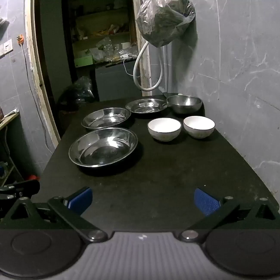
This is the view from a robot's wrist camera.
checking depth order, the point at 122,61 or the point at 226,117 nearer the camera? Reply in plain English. In this photo, of the point at 122,61 and the point at 226,117, the one closer to the camera is the point at 226,117.
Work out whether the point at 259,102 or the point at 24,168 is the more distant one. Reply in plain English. Ranking the point at 259,102 and the point at 24,168 by depth, the farther comes out as the point at 24,168.
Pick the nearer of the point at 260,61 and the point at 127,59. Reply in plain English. Comparing the point at 260,61 and the point at 127,59, the smaller distance from the camera belongs to the point at 260,61.
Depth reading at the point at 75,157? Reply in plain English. Along the camera's viewing axis, the point at 75,157 is 342 mm out.
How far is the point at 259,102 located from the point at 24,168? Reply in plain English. As the crow flies, the point at 259,102 to the point at 24,168 is 1586 mm.
